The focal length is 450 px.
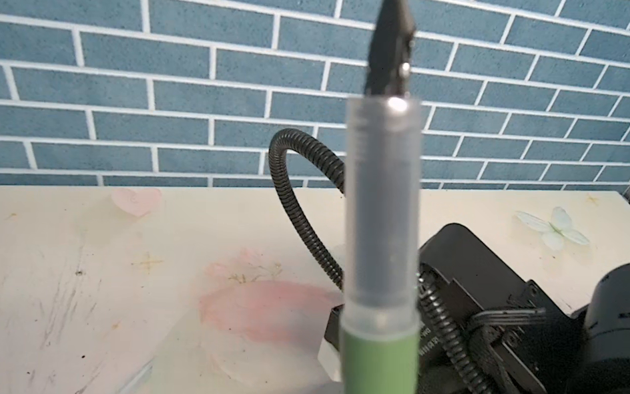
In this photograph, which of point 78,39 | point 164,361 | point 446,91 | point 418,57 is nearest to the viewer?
point 164,361

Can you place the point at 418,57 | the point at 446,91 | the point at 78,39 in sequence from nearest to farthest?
the point at 78,39 → the point at 418,57 → the point at 446,91

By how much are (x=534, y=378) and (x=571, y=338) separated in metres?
0.029

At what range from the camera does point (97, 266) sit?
477 mm

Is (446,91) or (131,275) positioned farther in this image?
(446,91)

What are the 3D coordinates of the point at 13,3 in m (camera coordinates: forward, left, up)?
(0.440, 0.260, 0.159)

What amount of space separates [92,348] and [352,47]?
37.9cm

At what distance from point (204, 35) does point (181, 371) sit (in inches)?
12.00

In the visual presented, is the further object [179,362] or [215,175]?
[215,175]

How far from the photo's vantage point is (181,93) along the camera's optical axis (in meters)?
0.518

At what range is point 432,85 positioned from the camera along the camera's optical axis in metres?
0.566

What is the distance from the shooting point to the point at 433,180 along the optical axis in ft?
2.199

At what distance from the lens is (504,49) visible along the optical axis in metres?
0.551

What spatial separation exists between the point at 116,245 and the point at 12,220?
10.5 cm

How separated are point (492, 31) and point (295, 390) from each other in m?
0.442

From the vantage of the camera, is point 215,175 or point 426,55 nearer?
point 426,55

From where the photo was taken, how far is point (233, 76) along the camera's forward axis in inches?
20.26

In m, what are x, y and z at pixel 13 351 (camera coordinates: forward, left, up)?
(0.404, 0.246, -0.120)

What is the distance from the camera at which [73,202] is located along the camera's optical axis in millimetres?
536

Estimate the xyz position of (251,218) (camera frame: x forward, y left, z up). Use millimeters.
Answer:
(558, 72, -27)

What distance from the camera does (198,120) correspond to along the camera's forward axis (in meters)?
0.542

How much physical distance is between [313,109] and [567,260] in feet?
1.345

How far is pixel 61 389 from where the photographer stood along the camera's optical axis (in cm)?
38.7
